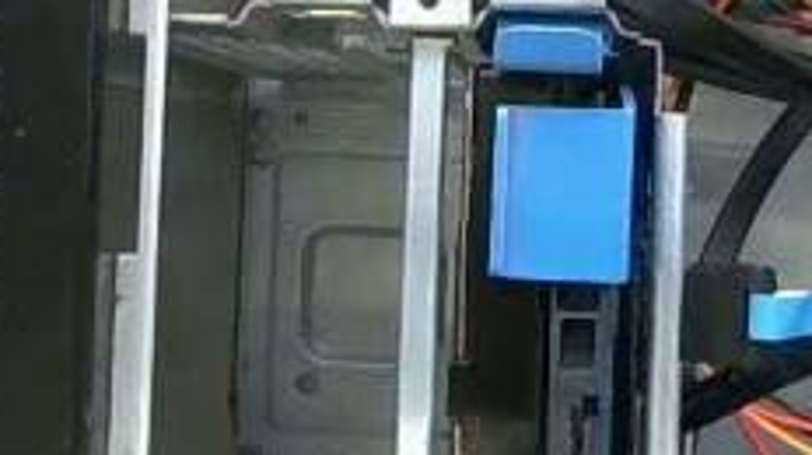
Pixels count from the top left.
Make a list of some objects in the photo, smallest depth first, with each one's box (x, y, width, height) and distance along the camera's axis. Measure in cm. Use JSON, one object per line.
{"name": "blue plastic latch", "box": [490, 18, 119, 59], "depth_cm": 20.6}
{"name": "blue plastic latch", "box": [490, 105, 144, 179], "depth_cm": 21.0}

